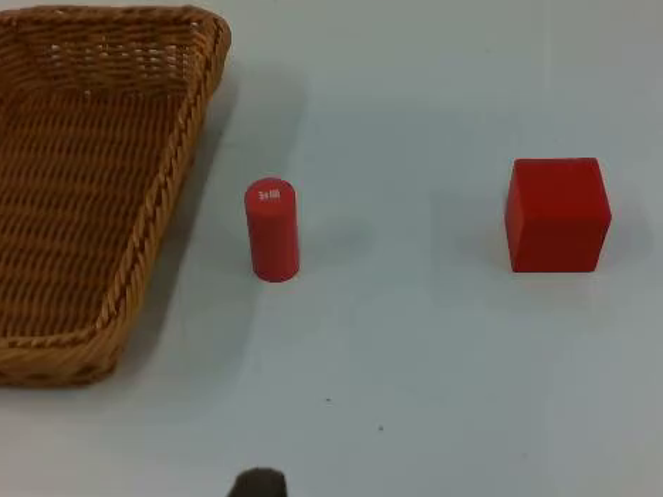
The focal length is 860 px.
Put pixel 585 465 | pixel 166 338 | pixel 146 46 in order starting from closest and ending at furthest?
pixel 585 465 → pixel 166 338 → pixel 146 46

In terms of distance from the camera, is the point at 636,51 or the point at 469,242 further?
the point at 636,51

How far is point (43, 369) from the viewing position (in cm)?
42.1

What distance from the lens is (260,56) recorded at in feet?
2.26

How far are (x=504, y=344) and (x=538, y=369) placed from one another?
0.02m

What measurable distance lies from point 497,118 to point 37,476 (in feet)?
1.28

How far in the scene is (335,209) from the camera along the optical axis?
0.57 meters

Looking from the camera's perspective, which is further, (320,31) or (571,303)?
(320,31)

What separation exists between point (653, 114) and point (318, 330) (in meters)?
0.30

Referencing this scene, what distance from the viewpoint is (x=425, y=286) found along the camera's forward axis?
1.709ft

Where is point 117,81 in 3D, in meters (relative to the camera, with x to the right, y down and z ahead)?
(-0.157, -0.122, 0.644)

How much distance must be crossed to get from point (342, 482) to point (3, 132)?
0.36m

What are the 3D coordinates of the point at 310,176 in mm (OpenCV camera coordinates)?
(-15, -49, 592)

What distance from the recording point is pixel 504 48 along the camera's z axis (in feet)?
2.24

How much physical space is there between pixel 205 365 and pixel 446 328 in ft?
0.46

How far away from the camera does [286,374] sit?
0.48 meters

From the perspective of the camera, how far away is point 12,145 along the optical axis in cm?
61.0

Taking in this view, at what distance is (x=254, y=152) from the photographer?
61.1 cm

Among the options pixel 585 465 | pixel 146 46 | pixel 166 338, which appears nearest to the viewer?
pixel 585 465

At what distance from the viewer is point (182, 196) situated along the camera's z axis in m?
0.58

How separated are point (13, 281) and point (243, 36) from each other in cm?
29.5

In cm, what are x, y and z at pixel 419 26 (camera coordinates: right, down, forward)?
(7.1, -17.9, 71.1)

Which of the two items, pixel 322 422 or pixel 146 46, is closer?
pixel 322 422
